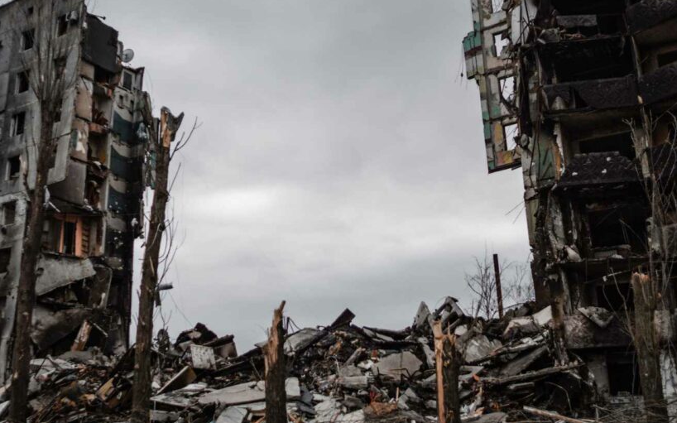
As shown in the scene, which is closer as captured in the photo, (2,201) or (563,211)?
(563,211)

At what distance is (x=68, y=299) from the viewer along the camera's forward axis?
116 ft

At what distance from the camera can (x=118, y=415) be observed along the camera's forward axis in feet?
64.1

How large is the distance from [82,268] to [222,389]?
62.0ft

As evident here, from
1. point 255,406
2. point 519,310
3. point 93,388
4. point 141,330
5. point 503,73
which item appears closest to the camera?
point 141,330

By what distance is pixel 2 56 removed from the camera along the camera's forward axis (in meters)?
40.7

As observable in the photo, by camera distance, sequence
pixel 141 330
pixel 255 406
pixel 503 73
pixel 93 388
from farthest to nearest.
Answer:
pixel 503 73, pixel 93 388, pixel 255 406, pixel 141 330

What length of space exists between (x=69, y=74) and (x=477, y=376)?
87.8 feet

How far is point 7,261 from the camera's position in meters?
35.8

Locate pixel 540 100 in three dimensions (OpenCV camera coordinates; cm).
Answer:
(748, -411, 2573)

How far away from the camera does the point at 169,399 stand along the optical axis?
19498mm

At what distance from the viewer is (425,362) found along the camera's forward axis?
21.6 m

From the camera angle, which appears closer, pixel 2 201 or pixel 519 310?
pixel 519 310

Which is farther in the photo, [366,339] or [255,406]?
[366,339]

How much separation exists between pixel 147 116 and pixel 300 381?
32.5 feet

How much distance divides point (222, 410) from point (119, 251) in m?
23.1

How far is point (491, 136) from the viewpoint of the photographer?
35.7 m

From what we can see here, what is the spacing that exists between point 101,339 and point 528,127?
2371cm

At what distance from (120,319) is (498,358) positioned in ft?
78.5

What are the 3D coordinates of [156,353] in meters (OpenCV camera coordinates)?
(-6.51, 5.07, 24.58)

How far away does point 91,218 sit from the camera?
37.8m

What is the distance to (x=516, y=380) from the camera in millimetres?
19591

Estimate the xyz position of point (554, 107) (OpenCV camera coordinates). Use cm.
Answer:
(808, -391, 2602)
